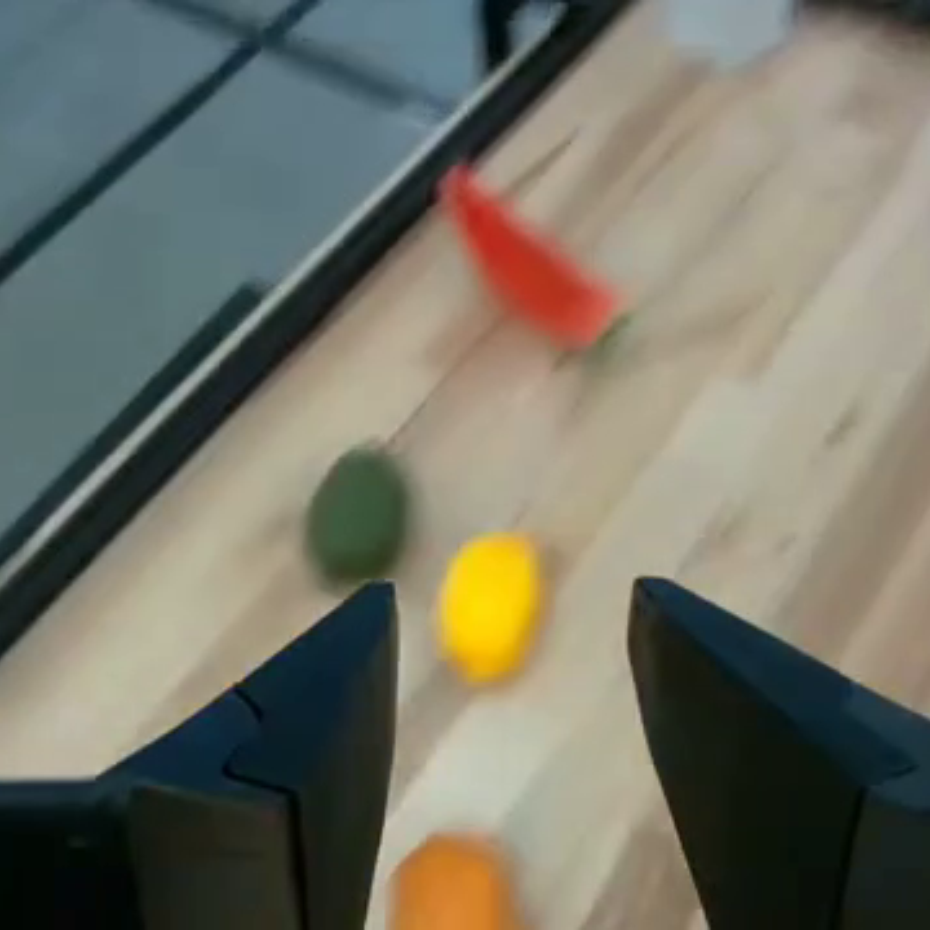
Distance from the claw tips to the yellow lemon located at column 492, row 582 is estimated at 11 in.
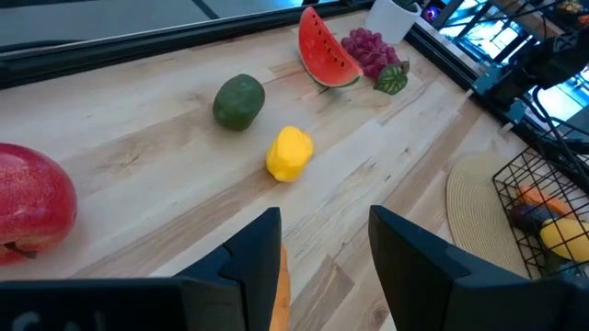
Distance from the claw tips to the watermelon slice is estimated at 15 in.
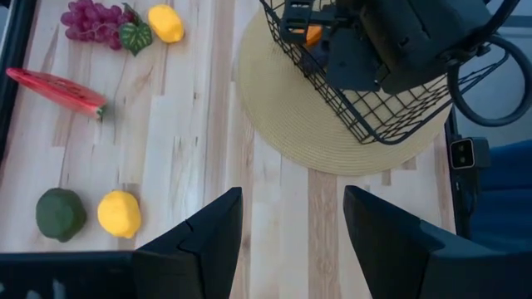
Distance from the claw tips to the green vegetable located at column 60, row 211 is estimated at 16 in.
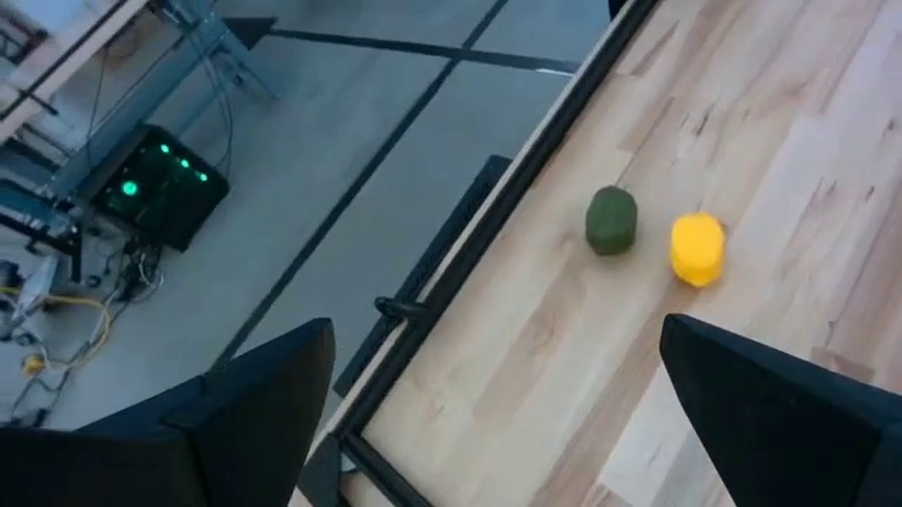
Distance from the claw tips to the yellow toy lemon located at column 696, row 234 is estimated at 14 in.
